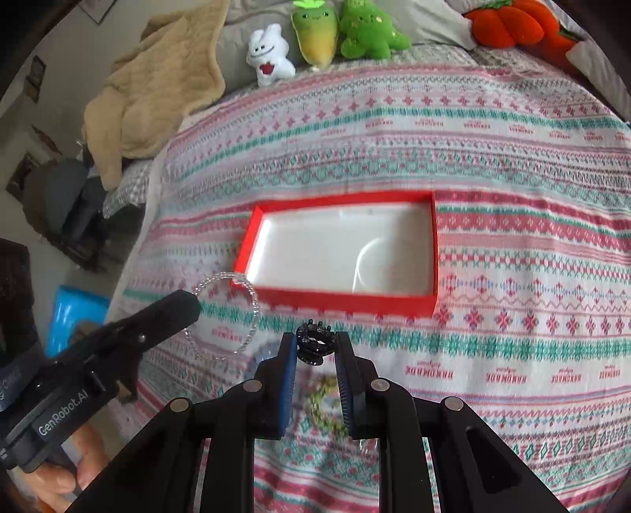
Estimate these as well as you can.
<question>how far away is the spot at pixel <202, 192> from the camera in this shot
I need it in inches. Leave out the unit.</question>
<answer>14.9</answer>
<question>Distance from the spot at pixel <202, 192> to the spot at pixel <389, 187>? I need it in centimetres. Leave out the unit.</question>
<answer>31.7</answer>
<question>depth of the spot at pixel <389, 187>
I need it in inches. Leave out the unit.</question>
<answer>9.5</answer>
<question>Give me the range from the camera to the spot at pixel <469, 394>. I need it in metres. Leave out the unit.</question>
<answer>0.152</answer>
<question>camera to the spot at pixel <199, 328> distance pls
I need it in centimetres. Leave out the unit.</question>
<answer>26.8</answer>
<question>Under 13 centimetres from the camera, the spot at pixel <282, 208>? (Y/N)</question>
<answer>N</answer>
